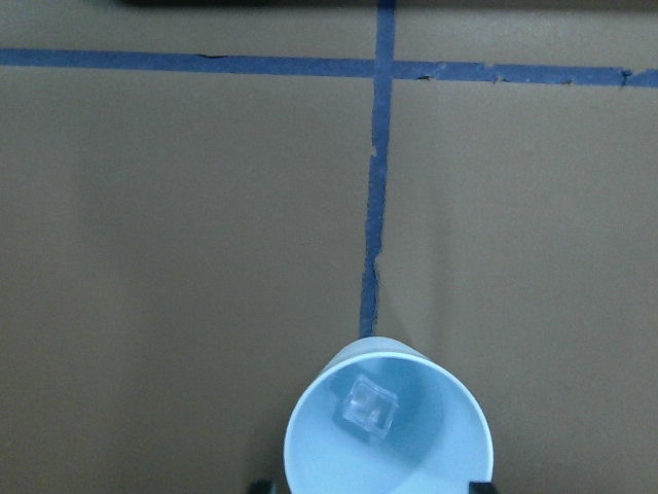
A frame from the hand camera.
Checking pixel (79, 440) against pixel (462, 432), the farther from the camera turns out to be pixel (79, 440).
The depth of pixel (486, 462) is 172 mm.
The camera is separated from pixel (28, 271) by 269 mm.
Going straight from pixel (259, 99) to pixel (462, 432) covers 193 mm.
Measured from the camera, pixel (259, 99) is 260 mm away.
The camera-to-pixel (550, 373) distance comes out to 252 mm.
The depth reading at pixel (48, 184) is 268 mm.
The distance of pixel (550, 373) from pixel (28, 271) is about 293 mm.
